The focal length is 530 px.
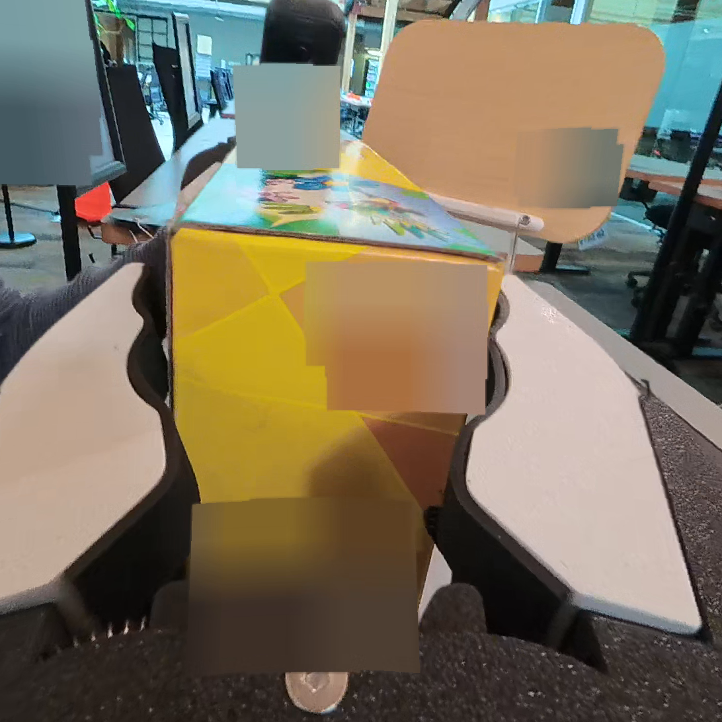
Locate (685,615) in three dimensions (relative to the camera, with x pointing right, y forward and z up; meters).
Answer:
(0.035, 0.064, -0.027)

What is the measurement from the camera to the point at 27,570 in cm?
6.2

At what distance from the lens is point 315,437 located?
0.103 metres

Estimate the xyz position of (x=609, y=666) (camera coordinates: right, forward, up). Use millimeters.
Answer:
(25, 60, -30)

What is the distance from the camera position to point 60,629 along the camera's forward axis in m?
0.061

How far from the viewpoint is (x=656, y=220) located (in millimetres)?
3030

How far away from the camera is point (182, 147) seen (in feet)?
5.233

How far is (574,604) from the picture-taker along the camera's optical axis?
6.4 centimetres

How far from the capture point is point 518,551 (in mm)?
69

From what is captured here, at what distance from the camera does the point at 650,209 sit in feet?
10.116

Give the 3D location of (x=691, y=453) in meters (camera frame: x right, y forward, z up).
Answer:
(0.048, 0.083, -0.013)

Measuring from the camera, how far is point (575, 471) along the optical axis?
79mm
